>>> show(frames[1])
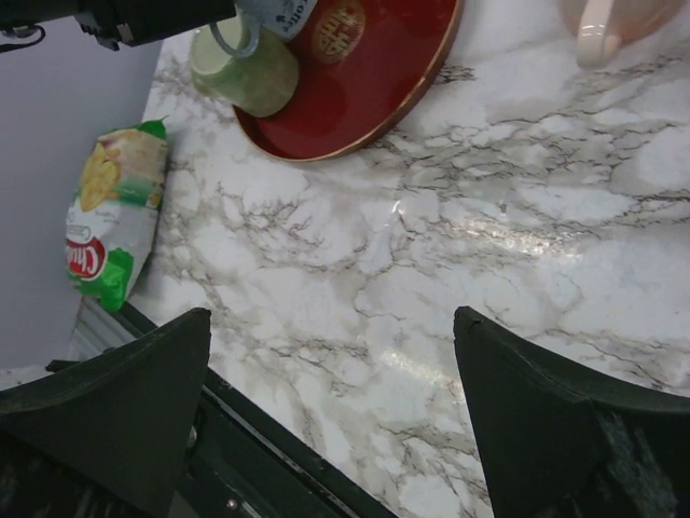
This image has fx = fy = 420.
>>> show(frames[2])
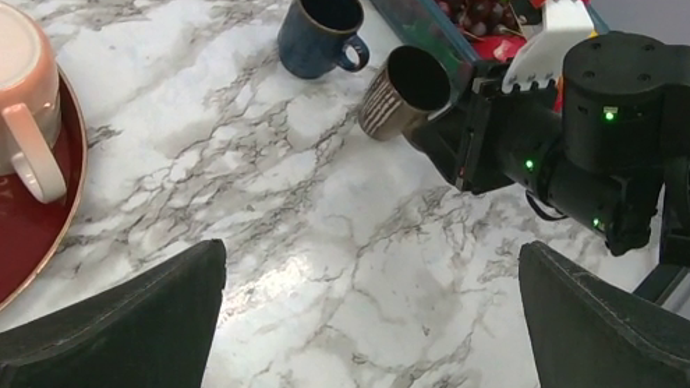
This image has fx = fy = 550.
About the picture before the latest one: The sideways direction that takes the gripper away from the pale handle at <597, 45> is left.
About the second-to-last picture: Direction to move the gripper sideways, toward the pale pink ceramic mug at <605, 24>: right.
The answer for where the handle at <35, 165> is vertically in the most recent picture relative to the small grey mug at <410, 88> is down.
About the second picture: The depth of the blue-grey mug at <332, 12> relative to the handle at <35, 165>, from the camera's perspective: farther.
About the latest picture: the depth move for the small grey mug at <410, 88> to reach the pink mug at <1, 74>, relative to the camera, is closer
